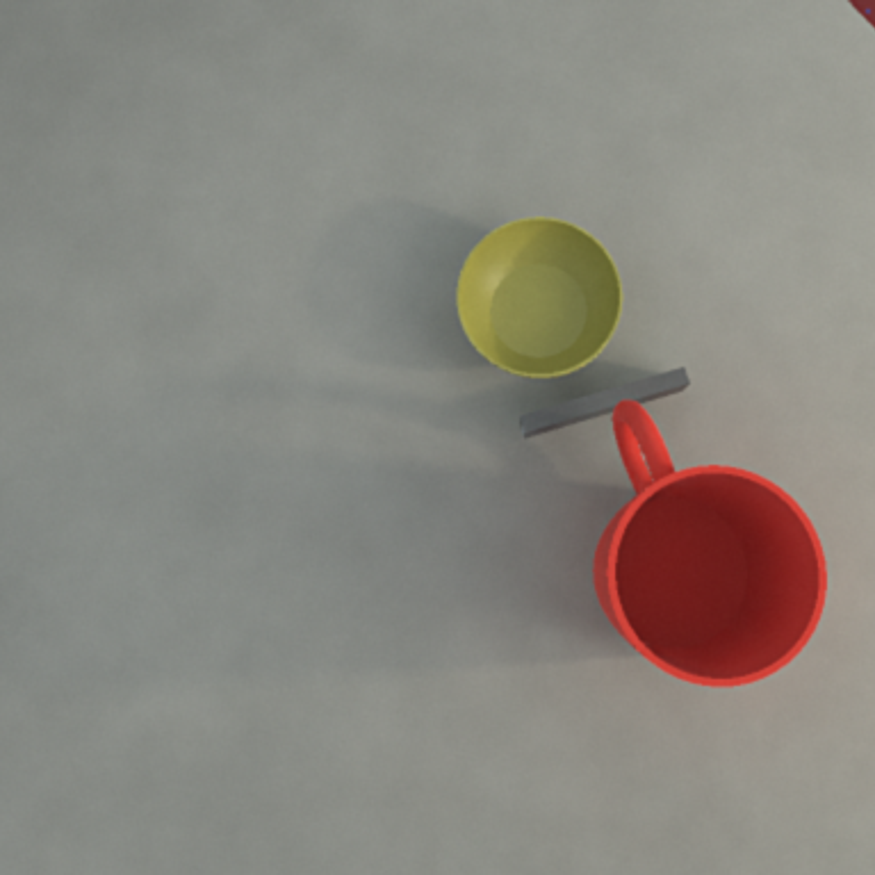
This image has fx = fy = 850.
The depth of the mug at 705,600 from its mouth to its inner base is 9.6 centimeters.
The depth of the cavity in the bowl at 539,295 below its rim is 2.4 centimeters.
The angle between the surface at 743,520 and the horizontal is 87°.
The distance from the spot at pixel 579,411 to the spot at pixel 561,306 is 6.0 centimeters.
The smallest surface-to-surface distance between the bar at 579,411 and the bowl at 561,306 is 1.3 centimeters.
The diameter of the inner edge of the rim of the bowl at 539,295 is 7.9 centimeters.
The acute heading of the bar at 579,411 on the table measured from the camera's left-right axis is 16°.
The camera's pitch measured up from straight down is 10°.
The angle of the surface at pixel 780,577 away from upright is 2°.
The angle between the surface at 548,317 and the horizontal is 0°.
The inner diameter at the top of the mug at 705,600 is 7.9 centimeters.
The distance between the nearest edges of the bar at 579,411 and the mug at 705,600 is 1.5 centimeters.
